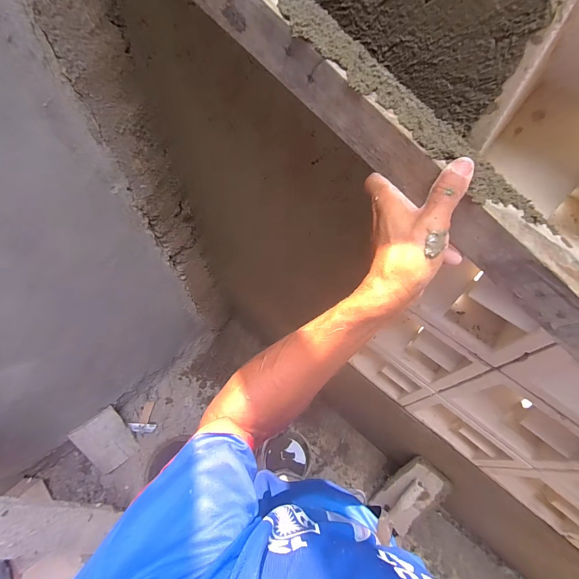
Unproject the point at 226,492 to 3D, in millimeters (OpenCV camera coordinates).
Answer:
(-50, 160, 248)

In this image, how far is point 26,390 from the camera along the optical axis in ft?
2.93

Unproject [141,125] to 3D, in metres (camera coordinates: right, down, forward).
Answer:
(-0.281, -0.312, 0.599)

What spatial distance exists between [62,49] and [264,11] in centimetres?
37.9

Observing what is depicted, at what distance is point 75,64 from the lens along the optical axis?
0.47 meters

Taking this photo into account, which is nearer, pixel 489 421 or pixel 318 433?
pixel 489 421

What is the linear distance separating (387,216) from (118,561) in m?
0.31

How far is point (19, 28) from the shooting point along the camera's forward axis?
411mm

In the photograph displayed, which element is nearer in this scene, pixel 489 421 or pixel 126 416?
pixel 489 421

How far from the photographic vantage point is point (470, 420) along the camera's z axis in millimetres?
617

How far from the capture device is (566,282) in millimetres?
249

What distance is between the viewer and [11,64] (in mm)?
430

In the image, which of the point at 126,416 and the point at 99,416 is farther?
the point at 126,416

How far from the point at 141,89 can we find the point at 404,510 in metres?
1.30

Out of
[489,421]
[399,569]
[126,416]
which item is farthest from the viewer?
[126,416]

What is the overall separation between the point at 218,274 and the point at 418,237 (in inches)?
36.54

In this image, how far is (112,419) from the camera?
1.21 metres

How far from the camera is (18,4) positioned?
1.301ft

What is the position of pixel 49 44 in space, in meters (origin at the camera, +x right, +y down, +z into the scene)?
(-0.334, -0.341, 0.439)

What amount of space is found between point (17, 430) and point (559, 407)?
52.50 inches

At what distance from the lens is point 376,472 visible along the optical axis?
49.03 inches

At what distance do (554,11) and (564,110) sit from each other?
0.10 m

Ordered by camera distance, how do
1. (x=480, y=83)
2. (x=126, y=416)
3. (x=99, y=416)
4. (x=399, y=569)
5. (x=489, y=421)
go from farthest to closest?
(x=126, y=416)
(x=99, y=416)
(x=489, y=421)
(x=399, y=569)
(x=480, y=83)
